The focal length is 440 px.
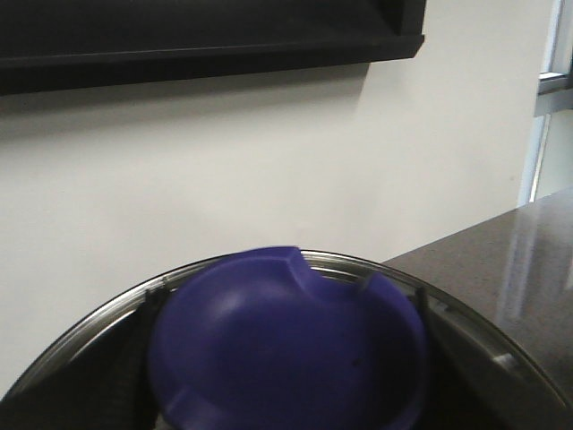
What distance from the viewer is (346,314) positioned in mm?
98

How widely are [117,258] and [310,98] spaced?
0.260 m

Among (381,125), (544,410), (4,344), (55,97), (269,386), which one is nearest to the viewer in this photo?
(544,410)

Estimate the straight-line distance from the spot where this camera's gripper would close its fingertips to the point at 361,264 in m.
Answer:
0.079

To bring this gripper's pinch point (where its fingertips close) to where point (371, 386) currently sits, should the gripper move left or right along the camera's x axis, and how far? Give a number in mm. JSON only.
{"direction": "right", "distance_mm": 17}

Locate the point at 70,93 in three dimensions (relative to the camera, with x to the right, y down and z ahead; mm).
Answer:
(-175, -83, 359)

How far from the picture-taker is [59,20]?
291 millimetres

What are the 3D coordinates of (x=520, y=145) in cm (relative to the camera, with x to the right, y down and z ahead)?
(39.5, -8.7, 75.3)

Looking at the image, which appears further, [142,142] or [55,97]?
[142,142]

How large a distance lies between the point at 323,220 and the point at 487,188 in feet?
1.126

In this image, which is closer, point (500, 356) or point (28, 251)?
point (500, 356)

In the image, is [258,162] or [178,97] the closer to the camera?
[178,97]

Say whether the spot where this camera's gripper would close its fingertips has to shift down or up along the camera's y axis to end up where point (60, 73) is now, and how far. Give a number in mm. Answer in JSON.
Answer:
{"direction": "up", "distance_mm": 113}

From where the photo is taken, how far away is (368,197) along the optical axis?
588 mm

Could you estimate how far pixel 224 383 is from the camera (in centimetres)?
8.7

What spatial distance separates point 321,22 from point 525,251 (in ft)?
1.620

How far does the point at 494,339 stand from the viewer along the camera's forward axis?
162 mm

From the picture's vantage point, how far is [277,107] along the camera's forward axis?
18.45 inches

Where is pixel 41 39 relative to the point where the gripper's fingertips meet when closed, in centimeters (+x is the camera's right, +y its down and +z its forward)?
(-15.6, -13.3, 16.7)

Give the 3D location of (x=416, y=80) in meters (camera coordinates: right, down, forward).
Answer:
(0.166, -0.149, 0.567)

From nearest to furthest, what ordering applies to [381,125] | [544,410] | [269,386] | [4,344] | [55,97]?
[544,410], [269,386], [55,97], [4,344], [381,125]

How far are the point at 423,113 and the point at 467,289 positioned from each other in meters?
0.242

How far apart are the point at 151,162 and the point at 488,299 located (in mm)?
448

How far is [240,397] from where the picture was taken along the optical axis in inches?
3.38

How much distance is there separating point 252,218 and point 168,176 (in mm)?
111

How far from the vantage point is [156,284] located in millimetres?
145

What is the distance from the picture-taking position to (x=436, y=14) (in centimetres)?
54.8
